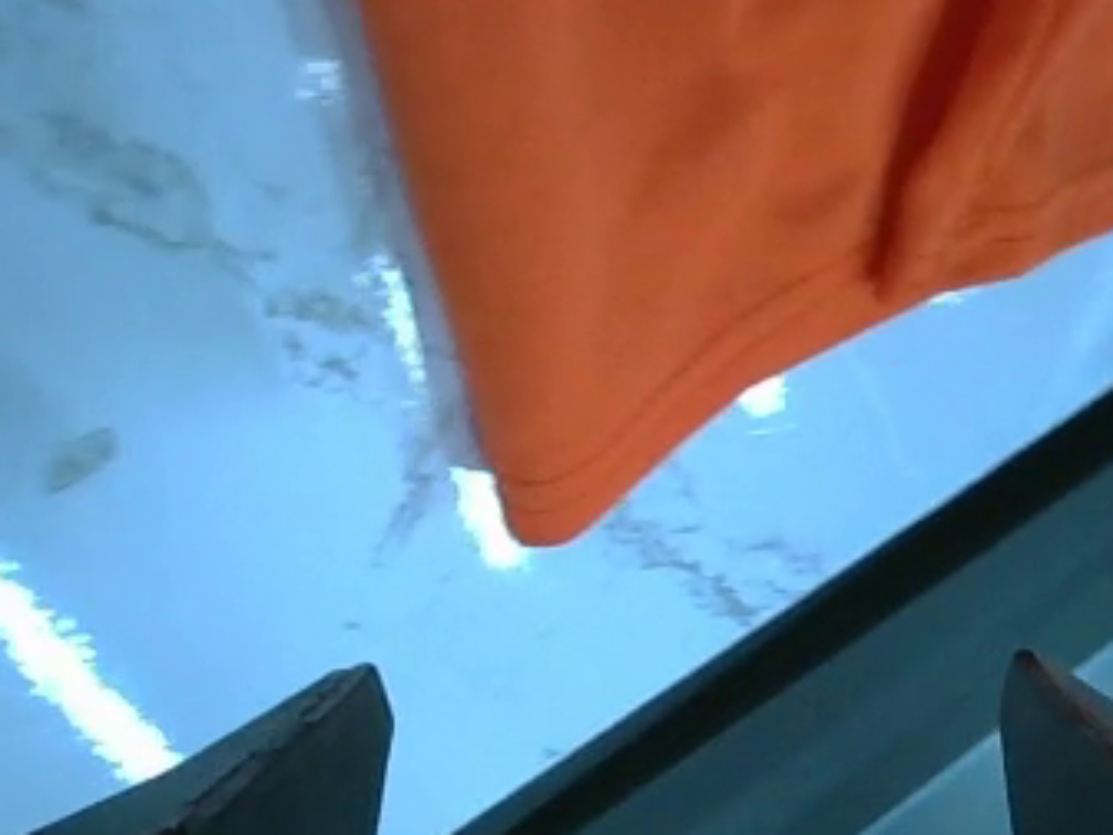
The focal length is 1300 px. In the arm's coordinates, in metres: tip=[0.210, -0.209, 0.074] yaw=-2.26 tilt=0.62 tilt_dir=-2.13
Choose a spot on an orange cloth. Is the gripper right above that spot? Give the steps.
Orange cloth: at (780, 31)
Where the gripper would land: (410, 375)
Error right in the image ≈ 0.059 m
Error up in the image ≈ 0.038 m
Image right, in the arm's axes = (cos(yaw), sin(yaw)) = (cos(-2.26), sin(-2.26)) = (-0.636, -0.772)
Image up, in the arm's axes = (-sin(yaw), cos(yaw)) = (0.772, -0.636)
Move = error right × image right + error up × image up = 0.059 × (-0.636, -0.772) + 0.038 × (0.772, -0.636) = (-0.008, -0.070) m
Goal = tip + move = (0.210, -0.209) + (-0.008, -0.070) = (0.202, -0.279) m
Distance to move = √((-0.008)² + (-0.070)²) = 0.070 m
Lined up (within 0.02 m)? 0.070 ≥ 0.02, so no
